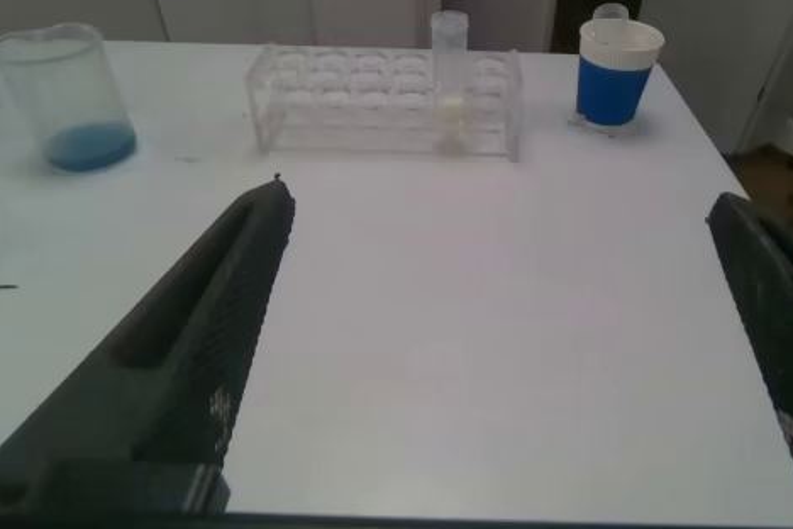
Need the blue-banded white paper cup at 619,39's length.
Best guess, 100 mm.
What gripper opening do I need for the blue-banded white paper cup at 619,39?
66 mm
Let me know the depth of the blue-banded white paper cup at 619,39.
About 514 mm from the camera.
